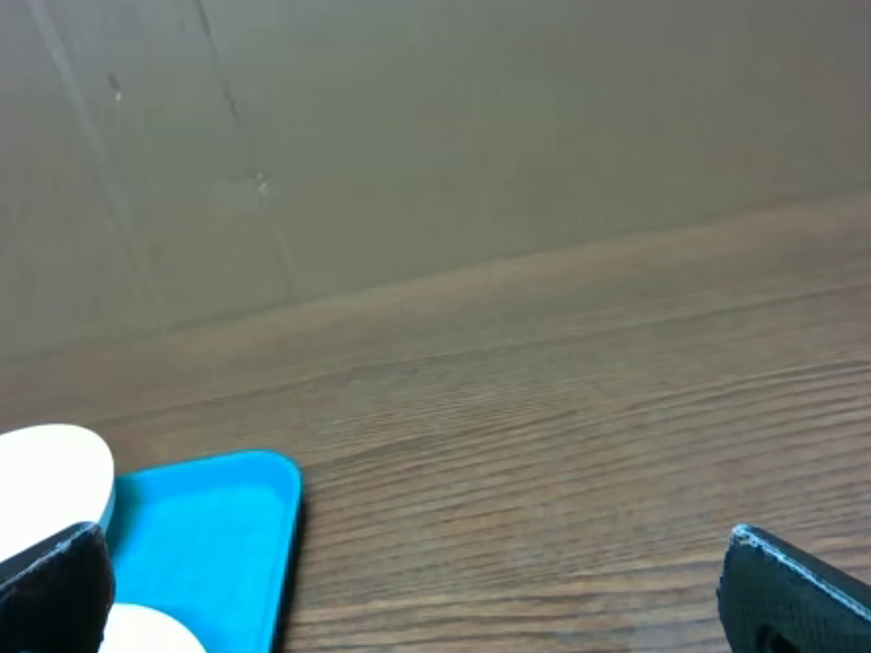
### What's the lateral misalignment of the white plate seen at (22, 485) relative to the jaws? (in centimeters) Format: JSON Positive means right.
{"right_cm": -26.2}

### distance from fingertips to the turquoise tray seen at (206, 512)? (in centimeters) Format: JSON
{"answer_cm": 32.2}

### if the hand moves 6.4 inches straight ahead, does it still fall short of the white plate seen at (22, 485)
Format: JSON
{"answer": true}

